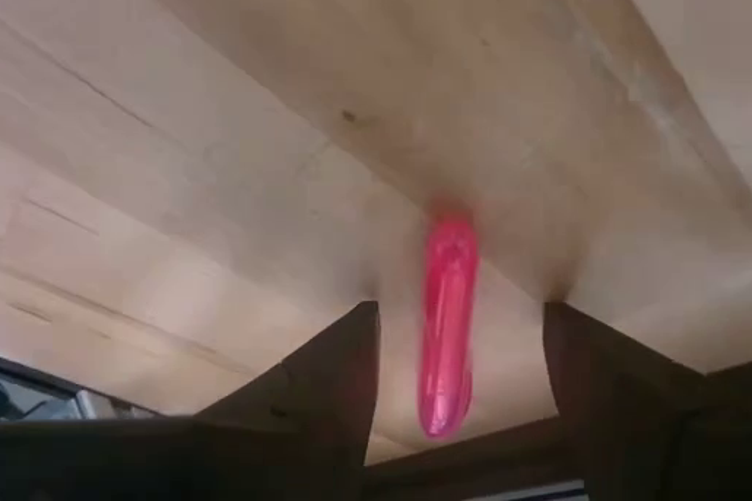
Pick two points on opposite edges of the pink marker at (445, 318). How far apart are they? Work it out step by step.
Physical size ~ 1.0 cm
Opposite edges: (423, 318), (471, 320)
Size in the image = sqrt((471 - 423)**2 + (320 - 318)**2) = 48 px
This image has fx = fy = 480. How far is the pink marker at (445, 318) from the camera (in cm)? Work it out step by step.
Depth = focal length * physical size / size in the image = 480 * 1.0 / 48 = 10.0 cm
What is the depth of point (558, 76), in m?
0.07
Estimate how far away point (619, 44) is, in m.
0.06
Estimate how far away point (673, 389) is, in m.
0.07
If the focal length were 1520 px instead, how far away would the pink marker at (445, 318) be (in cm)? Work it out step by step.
Depth = focal length * physical size / size in the image = 1520 * 1.0 / 48 = 31.7 cm
